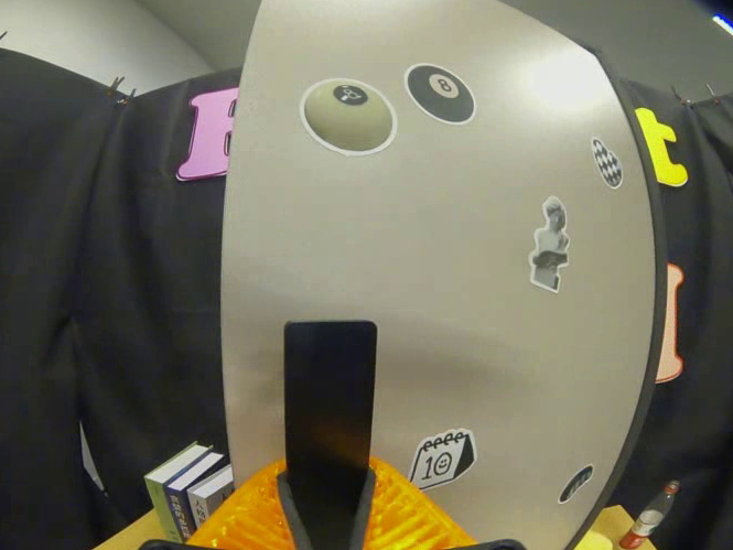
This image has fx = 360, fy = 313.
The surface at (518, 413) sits 173 millimetres from the camera.
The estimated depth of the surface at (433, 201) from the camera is 152 millimetres.
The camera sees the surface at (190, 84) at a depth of 852 millimetres.
